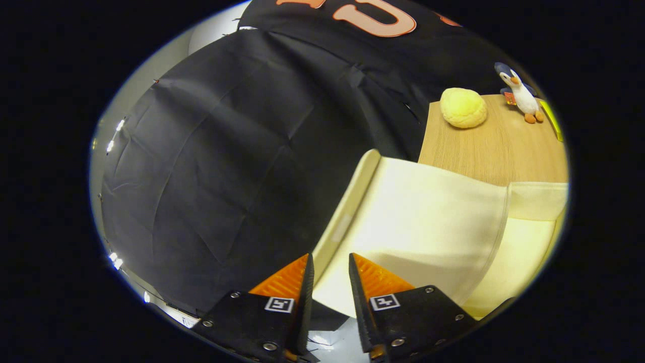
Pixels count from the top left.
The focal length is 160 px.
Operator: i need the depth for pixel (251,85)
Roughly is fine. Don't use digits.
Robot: Fifty-three centimetres
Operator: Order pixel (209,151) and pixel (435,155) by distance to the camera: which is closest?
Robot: Pixel (435,155)
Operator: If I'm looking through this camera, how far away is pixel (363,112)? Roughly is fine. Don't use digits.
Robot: Seventy-nine centimetres
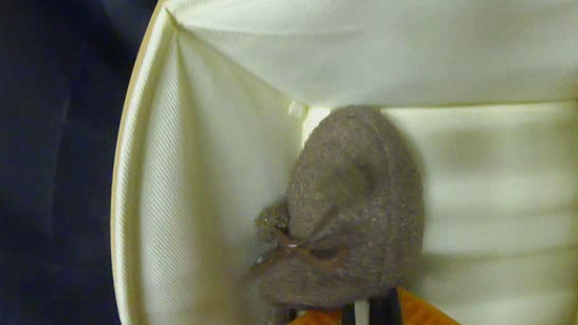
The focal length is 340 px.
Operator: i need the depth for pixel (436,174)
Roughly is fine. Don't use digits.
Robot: Twenty-one centimetres
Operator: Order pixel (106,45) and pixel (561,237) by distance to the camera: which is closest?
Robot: Pixel (561,237)
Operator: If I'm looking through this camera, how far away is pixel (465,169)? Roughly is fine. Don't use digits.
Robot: Twenty centimetres
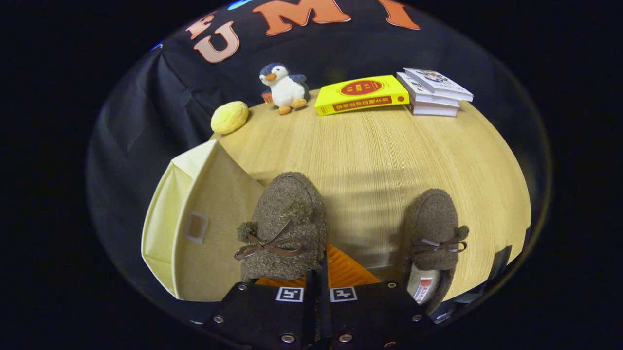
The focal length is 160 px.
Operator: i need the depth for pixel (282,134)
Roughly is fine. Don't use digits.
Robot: Forty-three centimetres
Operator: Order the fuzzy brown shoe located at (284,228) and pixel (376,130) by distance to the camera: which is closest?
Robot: The fuzzy brown shoe located at (284,228)
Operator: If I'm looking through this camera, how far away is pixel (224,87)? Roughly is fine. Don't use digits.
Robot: Sixty-nine centimetres
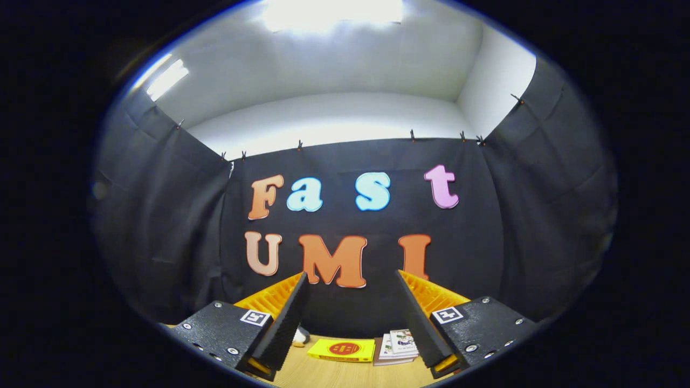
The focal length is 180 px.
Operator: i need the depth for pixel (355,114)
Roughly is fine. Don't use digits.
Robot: One hundred sixty centimetres
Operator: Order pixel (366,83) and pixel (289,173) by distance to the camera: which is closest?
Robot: Pixel (289,173)
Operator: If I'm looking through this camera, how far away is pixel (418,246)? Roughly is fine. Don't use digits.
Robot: Seventy-five centimetres
